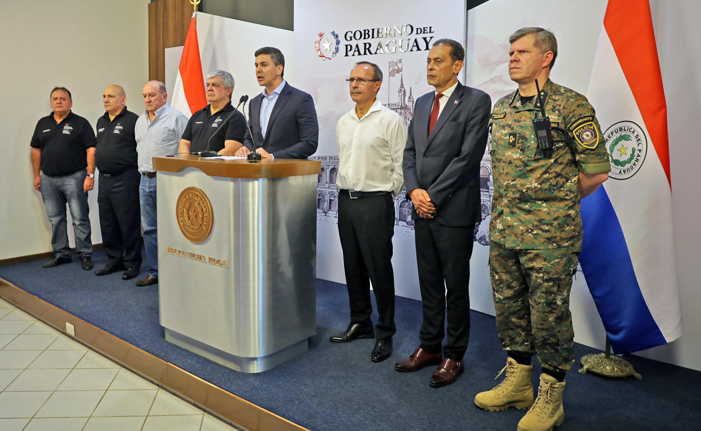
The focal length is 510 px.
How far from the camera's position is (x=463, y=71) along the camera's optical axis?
3.51 m

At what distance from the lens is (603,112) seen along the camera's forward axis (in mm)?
2546

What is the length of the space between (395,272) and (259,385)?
5.87 feet

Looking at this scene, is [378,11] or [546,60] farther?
[378,11]

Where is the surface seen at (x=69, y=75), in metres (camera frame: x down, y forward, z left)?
(-1.45, 5.26, 2.91)

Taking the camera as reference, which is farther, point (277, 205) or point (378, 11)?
point (378, 11)

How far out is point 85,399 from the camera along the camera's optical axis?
2.55m

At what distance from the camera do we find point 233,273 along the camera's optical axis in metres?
2.50

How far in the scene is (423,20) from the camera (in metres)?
3.63

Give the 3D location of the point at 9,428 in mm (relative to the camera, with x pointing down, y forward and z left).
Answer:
(966, 2298, 1546)

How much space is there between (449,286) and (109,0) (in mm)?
5167

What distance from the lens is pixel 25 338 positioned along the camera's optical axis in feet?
11.1

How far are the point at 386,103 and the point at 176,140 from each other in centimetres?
174

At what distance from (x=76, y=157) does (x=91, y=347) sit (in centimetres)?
229

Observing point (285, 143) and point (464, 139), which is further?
point (285, 143)

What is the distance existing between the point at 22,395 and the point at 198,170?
1468mm

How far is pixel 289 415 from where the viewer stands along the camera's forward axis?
7.03 feet

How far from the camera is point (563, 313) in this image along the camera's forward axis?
200cm

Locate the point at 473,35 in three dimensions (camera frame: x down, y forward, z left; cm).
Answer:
(-124, 349, -84)

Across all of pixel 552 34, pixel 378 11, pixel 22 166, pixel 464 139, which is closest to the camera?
pixel 552 34

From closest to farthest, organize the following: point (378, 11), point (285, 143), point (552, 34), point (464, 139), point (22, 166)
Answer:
point (552, 34), point (464, 139), point (285, 143), point (378, 11), point (22, 166)

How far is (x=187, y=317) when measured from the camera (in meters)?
2.78

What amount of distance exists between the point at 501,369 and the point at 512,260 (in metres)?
0.77
